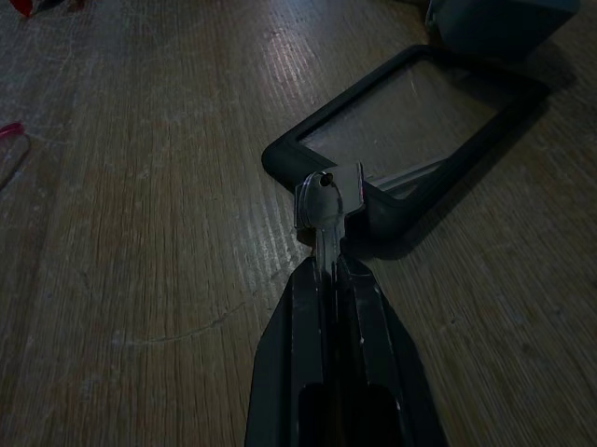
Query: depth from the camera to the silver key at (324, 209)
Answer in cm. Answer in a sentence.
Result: It's about 11.6 cm away.
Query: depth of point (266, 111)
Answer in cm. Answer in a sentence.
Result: It's about 17.0 cm away.
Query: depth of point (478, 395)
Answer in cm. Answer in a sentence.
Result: It's about 9.3 cm away.
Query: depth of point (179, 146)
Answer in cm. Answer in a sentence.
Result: It's about 16.5 cm away.
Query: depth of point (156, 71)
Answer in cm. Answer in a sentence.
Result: It's about 20.3 cm away.
